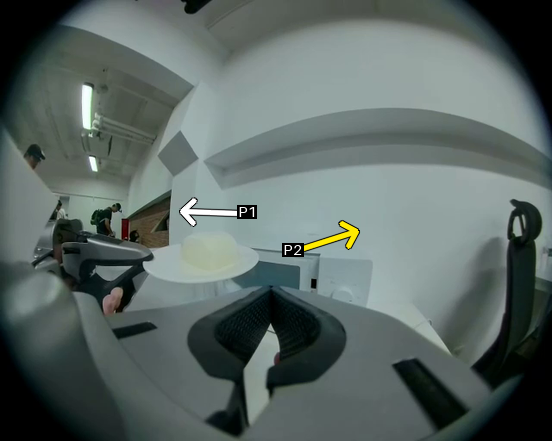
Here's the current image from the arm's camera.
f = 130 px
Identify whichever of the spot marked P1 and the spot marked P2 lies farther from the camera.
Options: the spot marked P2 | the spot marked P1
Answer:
the spot marked P1
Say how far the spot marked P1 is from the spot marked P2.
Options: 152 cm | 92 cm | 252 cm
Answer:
92 cm
